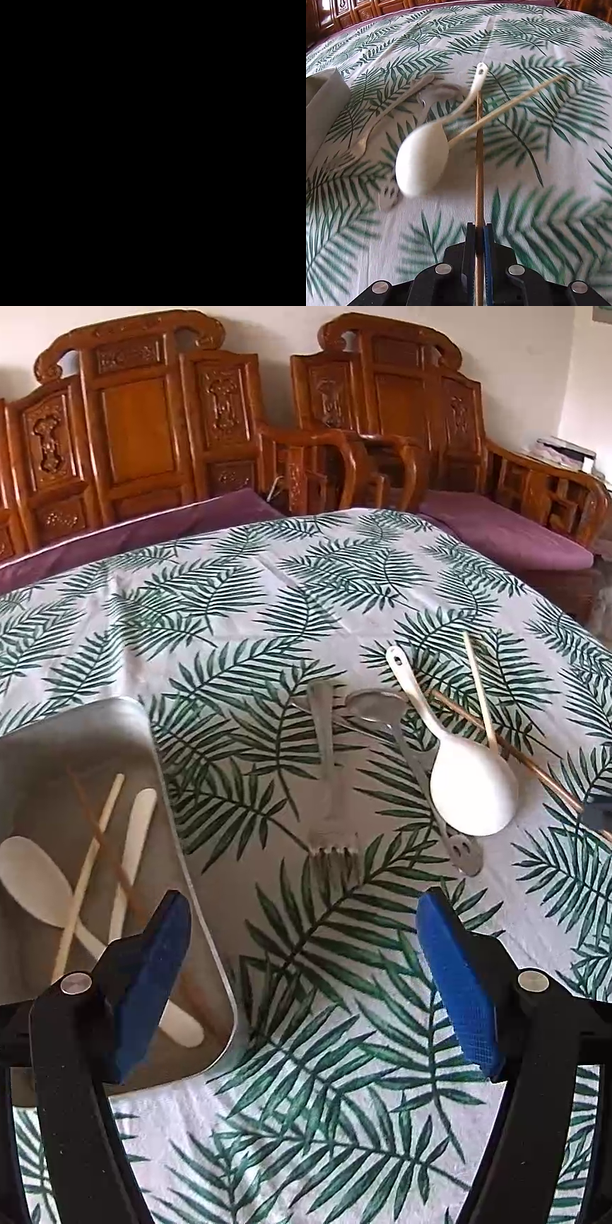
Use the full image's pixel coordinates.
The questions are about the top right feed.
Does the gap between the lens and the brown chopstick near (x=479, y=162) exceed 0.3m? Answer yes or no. No
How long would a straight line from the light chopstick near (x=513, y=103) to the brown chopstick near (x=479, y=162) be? 0.081m
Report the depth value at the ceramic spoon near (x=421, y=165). 0.152m
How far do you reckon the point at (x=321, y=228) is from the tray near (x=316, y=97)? 0.163m
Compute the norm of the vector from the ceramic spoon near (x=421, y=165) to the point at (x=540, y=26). 0.368m
